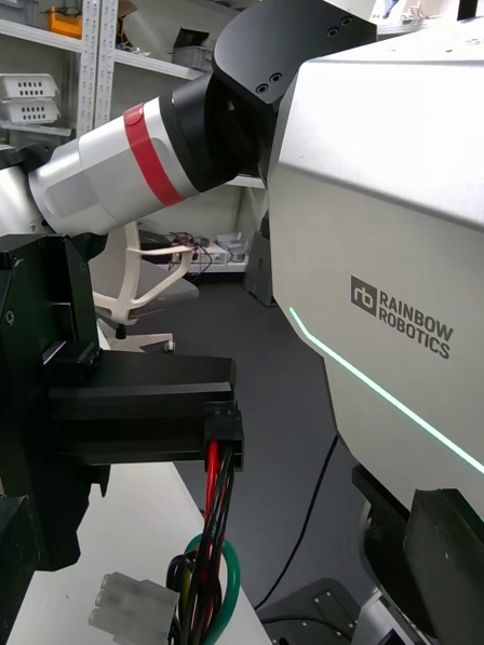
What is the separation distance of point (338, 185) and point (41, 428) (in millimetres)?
152

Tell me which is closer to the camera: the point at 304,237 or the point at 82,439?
the point at 82,439

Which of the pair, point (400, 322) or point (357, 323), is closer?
point (400, 322)

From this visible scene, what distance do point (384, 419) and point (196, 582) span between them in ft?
0.532

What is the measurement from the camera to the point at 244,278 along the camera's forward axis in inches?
144.10

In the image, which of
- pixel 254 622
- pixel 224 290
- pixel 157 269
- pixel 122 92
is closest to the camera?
pixel 254 622

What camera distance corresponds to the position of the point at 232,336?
2.831 m

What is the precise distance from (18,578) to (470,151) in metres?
0.185

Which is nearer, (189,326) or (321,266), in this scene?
(321,266)

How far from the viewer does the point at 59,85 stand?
8.206ft

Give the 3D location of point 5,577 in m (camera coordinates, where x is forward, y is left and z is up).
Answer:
(0.089, 0.050, -0.054)

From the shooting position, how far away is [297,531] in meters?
1.560

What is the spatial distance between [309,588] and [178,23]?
10.241 ft

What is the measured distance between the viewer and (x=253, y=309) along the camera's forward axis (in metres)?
3.306

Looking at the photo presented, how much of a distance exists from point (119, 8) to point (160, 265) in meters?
1.569

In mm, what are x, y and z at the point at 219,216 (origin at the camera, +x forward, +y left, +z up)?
(3705, 194, 931)

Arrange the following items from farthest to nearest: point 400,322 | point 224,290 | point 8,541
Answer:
point 224,290
point 400,322
point 8,541

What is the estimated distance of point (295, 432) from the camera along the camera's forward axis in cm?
206.1

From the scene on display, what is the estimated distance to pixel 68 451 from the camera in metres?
0.140

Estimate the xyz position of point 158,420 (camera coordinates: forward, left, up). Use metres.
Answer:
(0.135, 0.027, -0.031)

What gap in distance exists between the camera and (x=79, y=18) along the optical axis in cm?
225.3

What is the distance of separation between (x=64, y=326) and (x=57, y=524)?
68 mm

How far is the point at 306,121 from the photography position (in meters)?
0.211
